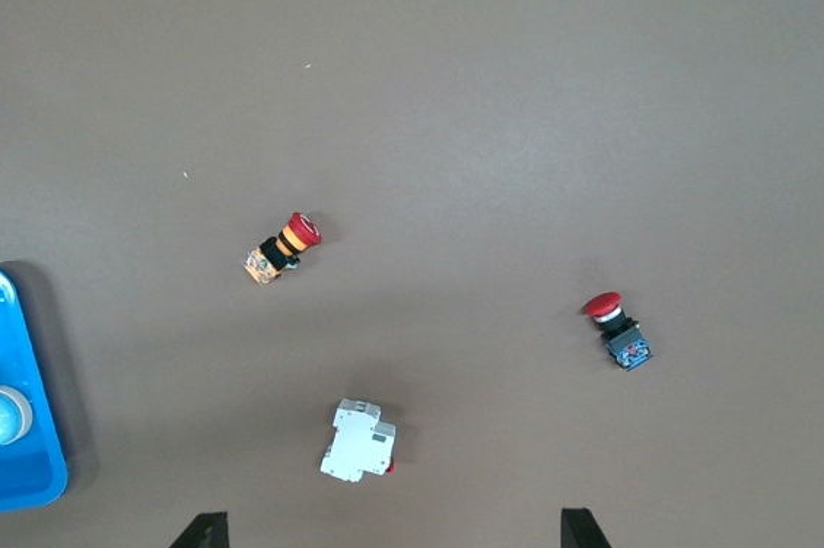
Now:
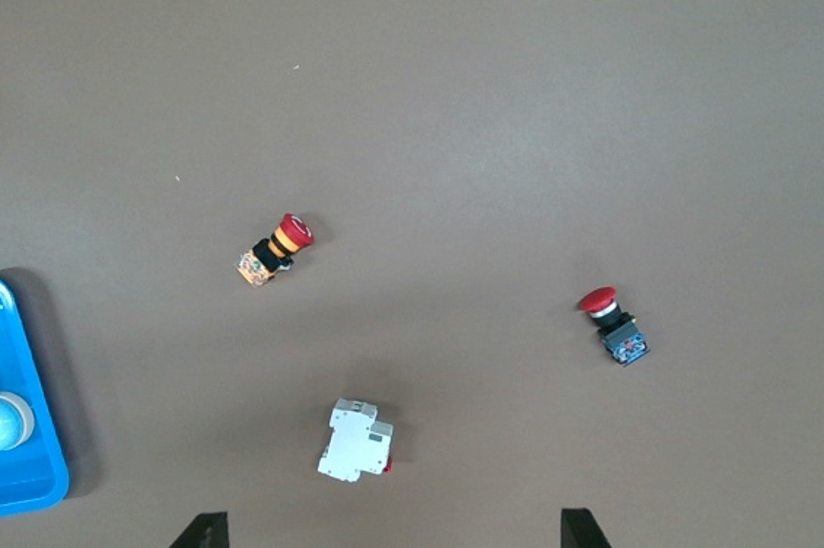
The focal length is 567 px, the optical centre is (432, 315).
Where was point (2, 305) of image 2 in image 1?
[3, 298]
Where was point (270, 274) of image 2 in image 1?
[277, 273]
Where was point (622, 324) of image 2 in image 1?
[626, 329]
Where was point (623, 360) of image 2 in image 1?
[626, 365]
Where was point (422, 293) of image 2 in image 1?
[428, 294]
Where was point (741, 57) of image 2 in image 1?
[748, 68]
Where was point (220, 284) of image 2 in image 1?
[226, 282]
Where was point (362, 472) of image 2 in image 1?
[364, 473]
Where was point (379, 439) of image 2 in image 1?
[383, 439]
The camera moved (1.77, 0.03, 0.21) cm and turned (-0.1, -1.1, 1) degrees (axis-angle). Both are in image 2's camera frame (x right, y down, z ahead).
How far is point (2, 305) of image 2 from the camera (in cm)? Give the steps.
Match in image 1: (3, 298)
Lens distortion: small
Corrected for the turn = (3, 298) rotated by (0.1, 1.1, -1) degrees = (20, 305)
Disparity in x = 20 - 2 = 18 px
Pixels from centre = 20 - 432 = -412 px
Depth = (focal length × move right - pixels from centre × move ahead) / disparity = (567 × 1.77 - (-412) × 0.21) / 18 = (1003.59 - (-86.52)) / 18 = 1090.11 / 18 = 60.6 cm
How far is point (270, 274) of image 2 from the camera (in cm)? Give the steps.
Match in image 1: (277, 273)
Lens distortion: small
Corrected for the turn = (277, 273) rotated by (0.1, 1.1, -1) degrees = (288, 275)
Disparity in x = 288 - 270 = 18 px
Pixels from centre = 288 - 432 = -144 px
Depth = (focal length × move right - pixels from centre × move ahead) / disparity = (567 × 1.77 - (-144) × 0.21) / 18 = (1003.59 - (-30.24)) / 18 = 1033.83 / 18 = 57.4 cm
